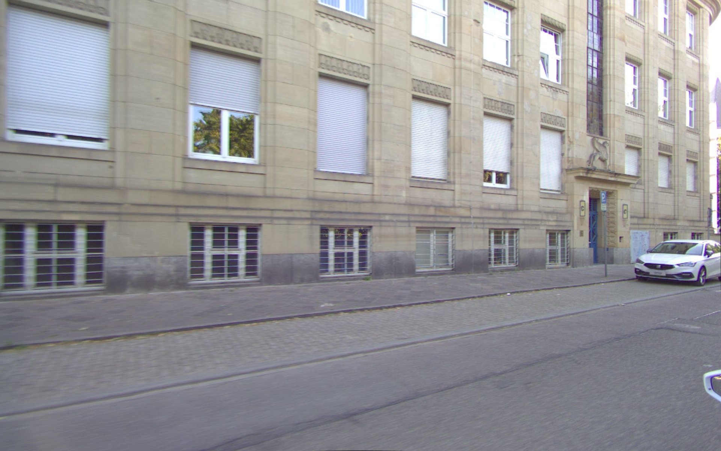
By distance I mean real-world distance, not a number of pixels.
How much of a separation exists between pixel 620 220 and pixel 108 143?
20452 mm

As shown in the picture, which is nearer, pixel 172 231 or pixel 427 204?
pixel 172 231

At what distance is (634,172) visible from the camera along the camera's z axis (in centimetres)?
1945

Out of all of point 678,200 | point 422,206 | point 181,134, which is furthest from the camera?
point 678,200

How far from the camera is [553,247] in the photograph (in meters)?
15.5

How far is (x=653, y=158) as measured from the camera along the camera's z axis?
1998 centimetres

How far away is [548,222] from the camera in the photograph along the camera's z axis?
1522 centimetres

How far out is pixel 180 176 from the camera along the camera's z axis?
8683mm

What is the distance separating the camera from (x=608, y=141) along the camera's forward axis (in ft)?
58.3

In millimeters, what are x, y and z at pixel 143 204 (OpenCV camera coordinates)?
(-4841, -507, 8138)

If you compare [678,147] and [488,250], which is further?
[678,147]

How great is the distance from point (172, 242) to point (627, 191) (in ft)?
68.0

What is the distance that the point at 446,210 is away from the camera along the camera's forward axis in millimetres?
12568

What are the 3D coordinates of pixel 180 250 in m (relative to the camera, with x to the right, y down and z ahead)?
(-4.18, 0.48, 8.47)

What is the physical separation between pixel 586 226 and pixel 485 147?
7.73 metres

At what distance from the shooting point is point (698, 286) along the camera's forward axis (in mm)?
11323

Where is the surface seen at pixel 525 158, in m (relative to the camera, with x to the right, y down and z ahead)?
(6.42, -2.66, 14.67)

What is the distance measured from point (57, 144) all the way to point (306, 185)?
543 cm

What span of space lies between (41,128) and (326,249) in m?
6.84

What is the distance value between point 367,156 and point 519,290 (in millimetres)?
5649

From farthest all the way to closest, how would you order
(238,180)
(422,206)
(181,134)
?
1. (422,206)
2. (238,180)
3. (181,134)

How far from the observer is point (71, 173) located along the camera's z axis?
25.3ft

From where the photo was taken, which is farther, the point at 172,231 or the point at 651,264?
the point at 651,264
